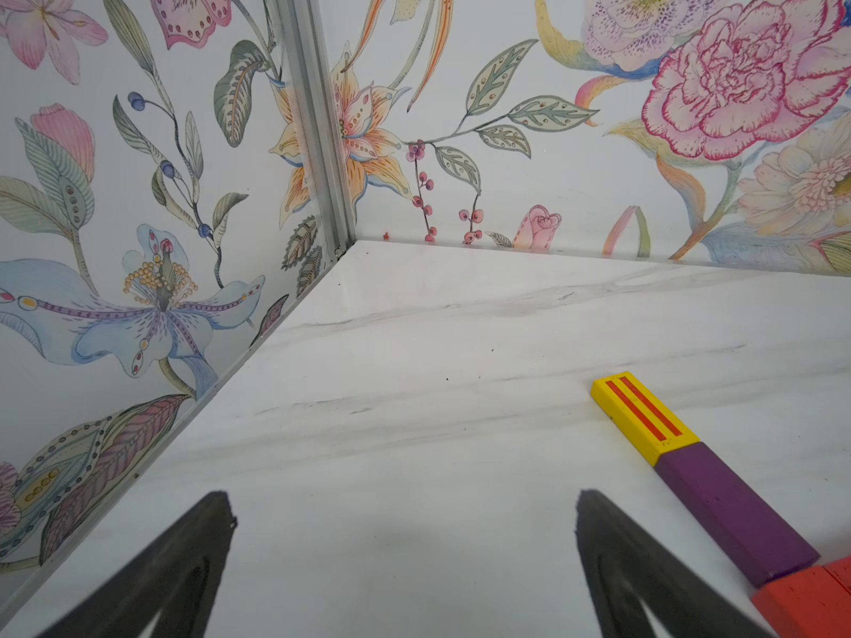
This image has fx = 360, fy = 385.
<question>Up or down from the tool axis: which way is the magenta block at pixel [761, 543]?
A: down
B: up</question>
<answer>A</answer>
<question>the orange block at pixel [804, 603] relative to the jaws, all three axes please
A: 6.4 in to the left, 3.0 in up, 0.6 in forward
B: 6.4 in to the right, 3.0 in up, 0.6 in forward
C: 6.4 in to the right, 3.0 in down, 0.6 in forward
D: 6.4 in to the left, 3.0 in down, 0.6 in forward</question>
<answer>C</answer>
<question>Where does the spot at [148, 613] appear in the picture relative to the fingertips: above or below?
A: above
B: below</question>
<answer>B</answer>
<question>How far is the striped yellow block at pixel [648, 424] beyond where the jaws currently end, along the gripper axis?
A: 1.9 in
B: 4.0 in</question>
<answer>B</answer>
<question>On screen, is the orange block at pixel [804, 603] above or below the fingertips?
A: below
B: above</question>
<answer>A</answer>
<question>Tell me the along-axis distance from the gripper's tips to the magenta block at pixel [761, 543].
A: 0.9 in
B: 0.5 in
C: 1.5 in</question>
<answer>C</answer>
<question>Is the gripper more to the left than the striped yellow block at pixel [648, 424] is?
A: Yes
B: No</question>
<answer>A</answer>
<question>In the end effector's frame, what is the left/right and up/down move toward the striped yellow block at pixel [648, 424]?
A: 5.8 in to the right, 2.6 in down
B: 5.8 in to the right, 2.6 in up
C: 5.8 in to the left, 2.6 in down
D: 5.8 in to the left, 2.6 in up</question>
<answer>A</answer>
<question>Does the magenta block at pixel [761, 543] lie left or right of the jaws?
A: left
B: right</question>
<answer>B</answer>
